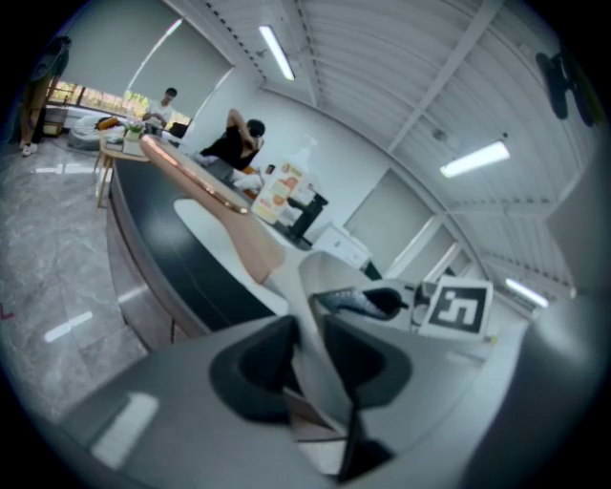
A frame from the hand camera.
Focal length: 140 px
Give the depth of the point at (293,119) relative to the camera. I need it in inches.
105.2 inches
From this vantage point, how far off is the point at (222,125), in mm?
2614 millimeters
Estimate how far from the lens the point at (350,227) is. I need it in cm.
300.2 centimeters
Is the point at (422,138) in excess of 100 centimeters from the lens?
Yes
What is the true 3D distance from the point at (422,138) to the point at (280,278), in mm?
3022 millimeters
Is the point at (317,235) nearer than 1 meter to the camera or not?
No
